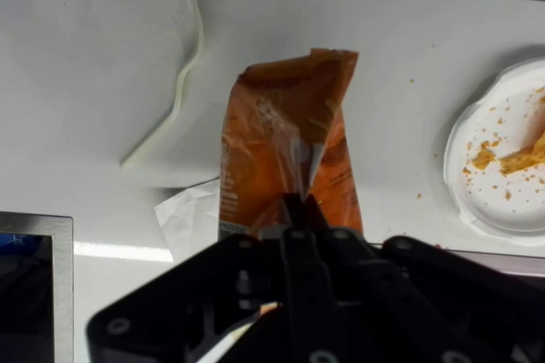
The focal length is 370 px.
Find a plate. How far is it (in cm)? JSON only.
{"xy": [501, 213], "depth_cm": 31.5}
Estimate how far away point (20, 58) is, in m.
0.284
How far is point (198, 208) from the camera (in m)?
0.310
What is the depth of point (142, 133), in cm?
29.8
